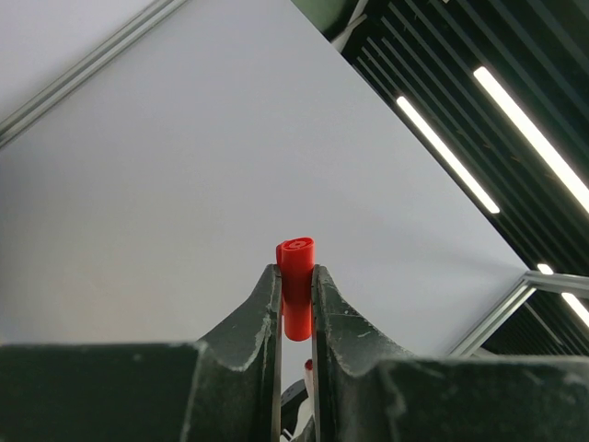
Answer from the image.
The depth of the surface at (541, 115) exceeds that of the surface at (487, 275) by 1199 mm.
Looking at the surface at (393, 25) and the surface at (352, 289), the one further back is the surface at (393, 25).
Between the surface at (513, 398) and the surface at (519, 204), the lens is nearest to the surface at (513, 398).
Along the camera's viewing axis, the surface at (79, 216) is 851 mm out.
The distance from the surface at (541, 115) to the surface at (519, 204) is 943 mm.
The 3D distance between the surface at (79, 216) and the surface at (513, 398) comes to 949 mm.
